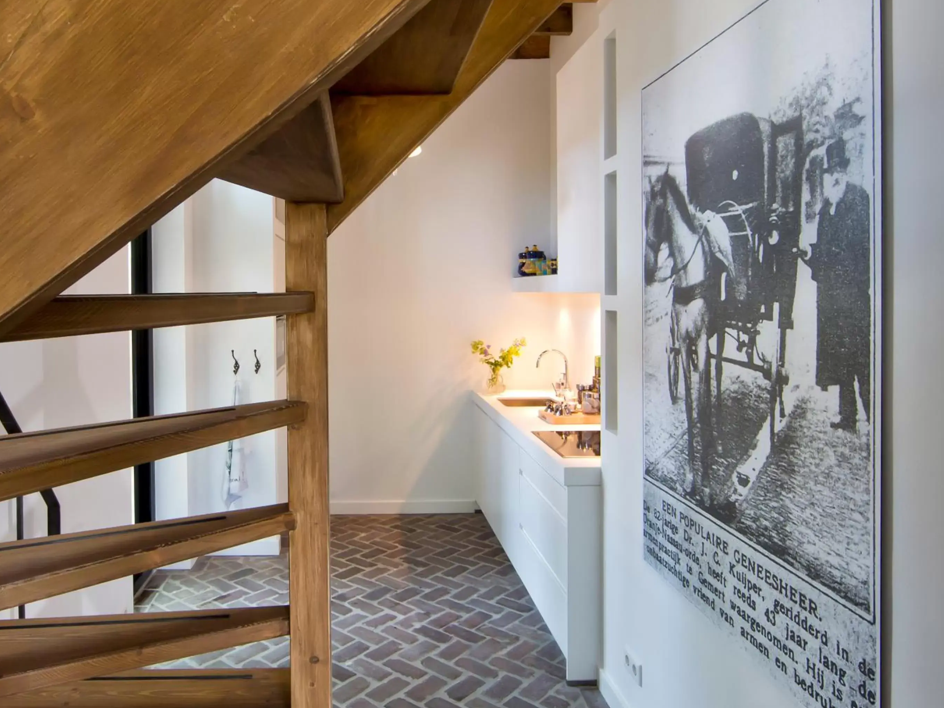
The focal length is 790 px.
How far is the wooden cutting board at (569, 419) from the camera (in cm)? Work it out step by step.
Endpoints: (539, 417), (600, 423)
True span ≈ 37.1 cm
Span in pixels = √((600 − 539)² + (423 − 417)²) = 61 px
Distance from the camera = focal length × true span ÷ span in pixels = 790 × 37.1 ÷ 61 = 480.5 cm
